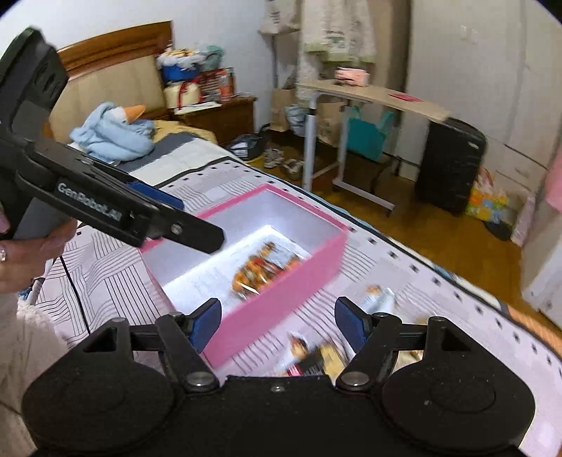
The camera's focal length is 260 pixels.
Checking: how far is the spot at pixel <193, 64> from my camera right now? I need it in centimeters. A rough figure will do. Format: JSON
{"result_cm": 108}
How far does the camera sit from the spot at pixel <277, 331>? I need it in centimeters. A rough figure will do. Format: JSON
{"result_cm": 39}
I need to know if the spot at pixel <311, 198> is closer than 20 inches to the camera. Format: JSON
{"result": false}
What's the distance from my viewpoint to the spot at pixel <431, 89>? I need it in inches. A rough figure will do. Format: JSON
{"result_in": 45}
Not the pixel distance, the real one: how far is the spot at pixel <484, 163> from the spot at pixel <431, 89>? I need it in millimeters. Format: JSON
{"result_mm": 562}
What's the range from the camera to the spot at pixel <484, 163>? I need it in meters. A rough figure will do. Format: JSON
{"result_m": 1.19}
